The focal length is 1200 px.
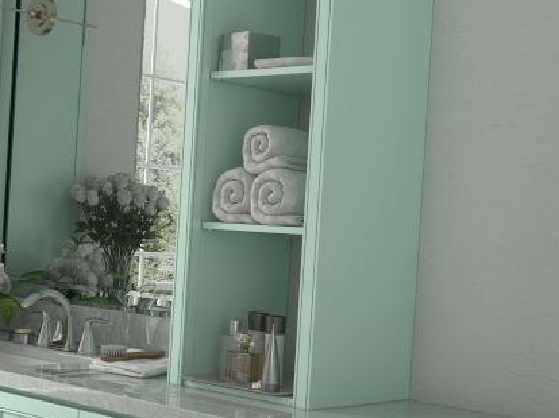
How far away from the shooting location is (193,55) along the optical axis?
3295 millimetres

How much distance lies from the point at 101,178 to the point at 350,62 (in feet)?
4.58

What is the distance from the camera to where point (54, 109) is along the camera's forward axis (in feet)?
14.3

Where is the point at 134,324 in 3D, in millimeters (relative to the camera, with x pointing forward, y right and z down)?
(4002, -489, 389)

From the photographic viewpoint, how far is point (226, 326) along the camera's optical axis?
11.1 feet

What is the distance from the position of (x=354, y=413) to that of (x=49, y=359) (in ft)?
4.42

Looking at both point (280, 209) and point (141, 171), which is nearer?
point (280, 209)

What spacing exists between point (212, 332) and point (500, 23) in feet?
3.73

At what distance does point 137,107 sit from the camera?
13.4 feet

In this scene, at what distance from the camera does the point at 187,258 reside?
3268 mm

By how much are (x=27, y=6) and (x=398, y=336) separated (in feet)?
6.87

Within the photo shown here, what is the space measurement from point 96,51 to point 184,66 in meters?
0.45

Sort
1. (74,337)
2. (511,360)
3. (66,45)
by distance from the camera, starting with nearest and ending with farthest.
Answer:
(511,360), (74,337), (66,45)

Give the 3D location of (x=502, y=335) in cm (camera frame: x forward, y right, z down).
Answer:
(314, 57, 33)

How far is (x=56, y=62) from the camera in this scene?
4.37 meters

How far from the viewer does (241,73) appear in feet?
10.6

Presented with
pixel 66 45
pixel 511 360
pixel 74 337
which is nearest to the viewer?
pixel 511 360

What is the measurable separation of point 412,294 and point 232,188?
57cm

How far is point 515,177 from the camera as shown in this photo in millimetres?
3143

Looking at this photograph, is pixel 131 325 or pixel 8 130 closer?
pixel 131 325

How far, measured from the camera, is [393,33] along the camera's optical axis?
3.19 metres

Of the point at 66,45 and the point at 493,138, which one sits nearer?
the point at 493,138

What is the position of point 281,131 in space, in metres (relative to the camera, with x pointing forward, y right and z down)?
(3.20, 0.00, -0.21)
